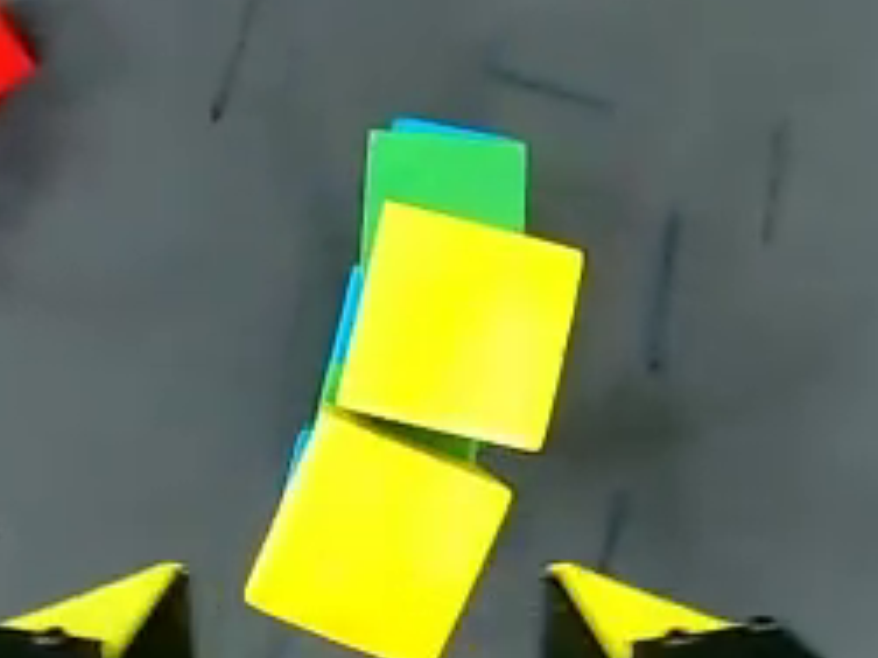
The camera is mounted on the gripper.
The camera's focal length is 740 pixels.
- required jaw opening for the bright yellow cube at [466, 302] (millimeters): 29
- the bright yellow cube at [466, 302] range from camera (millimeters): 102
